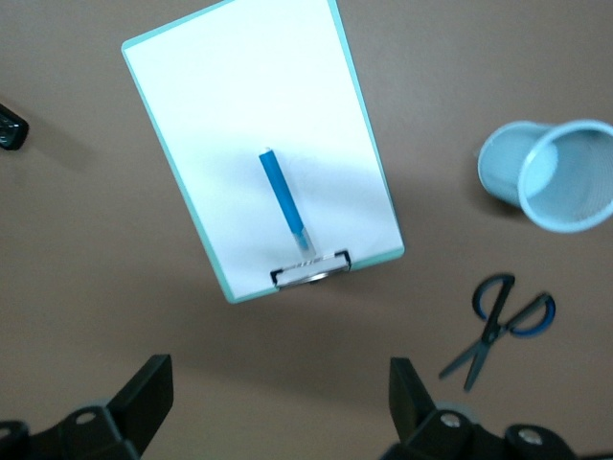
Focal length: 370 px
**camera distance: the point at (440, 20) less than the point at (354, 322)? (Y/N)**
Y

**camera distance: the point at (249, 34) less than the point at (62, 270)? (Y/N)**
Y

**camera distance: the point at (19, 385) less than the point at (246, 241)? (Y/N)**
N

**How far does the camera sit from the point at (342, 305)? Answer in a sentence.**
Its depth is about 450 mm.

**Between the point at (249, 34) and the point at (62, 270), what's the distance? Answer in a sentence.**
It comes to 362 mm.

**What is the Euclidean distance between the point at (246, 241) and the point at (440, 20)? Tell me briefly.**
approx 305 mm

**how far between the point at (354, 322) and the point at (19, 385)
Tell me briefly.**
Close to 478 mm.

